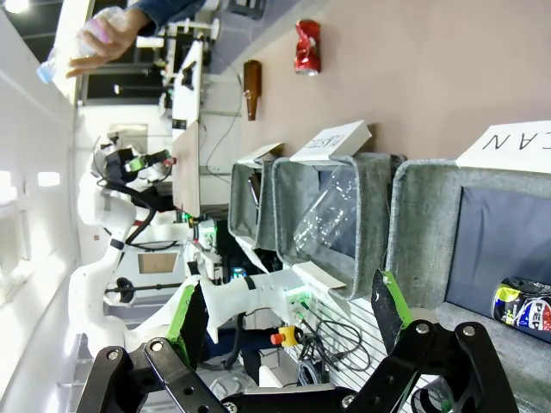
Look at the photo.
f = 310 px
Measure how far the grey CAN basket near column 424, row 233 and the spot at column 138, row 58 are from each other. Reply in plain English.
A straight line from the grey CAN basket near column 424, row 233 to the spot at column 138, row 58 would be 247.6in long.
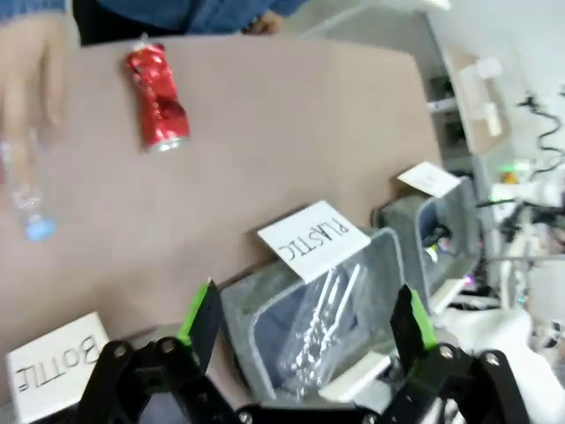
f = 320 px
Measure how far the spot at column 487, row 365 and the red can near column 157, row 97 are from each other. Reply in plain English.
A straight line from the spot at column 487, row 365 to the red can near column 157, row 97 would be 14.4in long.
